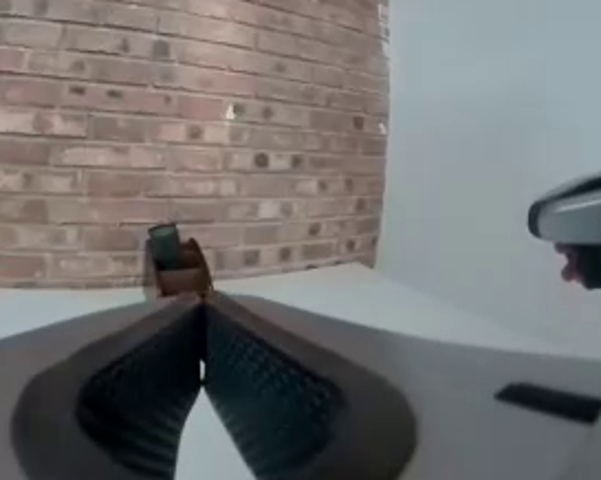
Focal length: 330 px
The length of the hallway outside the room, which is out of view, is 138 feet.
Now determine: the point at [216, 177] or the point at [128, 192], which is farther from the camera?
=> point at [216, 177]
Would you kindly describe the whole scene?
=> A gripper with dark, textured inner pads reaches over a white surface towards a small brown object with a dark green piece at its top. Behind it are a brick wall and a plain pale wall. Part of a grey and black object shows at the right edge.
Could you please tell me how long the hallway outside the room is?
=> 138 feet
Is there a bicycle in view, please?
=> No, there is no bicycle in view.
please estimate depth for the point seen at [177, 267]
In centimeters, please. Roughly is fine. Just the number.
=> 60
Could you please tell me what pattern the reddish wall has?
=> Rows of bricks
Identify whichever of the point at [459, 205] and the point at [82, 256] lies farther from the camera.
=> point at [459, 205]
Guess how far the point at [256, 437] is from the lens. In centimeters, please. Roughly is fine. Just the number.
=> 10
